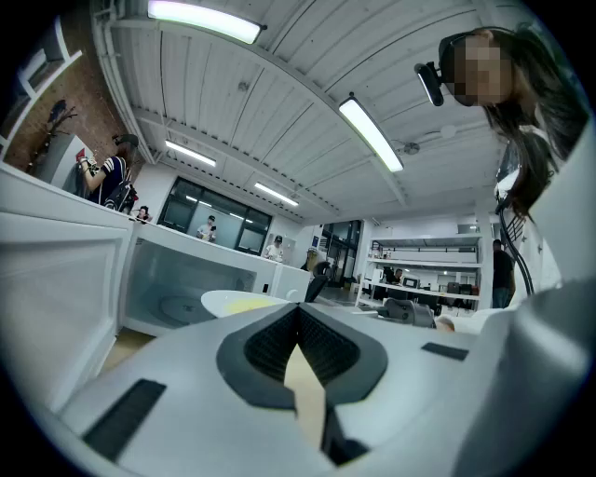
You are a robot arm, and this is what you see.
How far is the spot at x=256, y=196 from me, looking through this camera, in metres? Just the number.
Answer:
4.475
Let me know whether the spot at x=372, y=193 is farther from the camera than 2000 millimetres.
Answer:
Yes.
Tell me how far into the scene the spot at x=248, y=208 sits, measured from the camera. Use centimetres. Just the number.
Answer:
441.0
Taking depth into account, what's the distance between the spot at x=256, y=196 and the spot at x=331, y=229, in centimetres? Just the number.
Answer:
272.5
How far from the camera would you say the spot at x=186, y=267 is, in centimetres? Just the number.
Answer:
45.5
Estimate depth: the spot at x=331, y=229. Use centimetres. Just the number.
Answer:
461.2
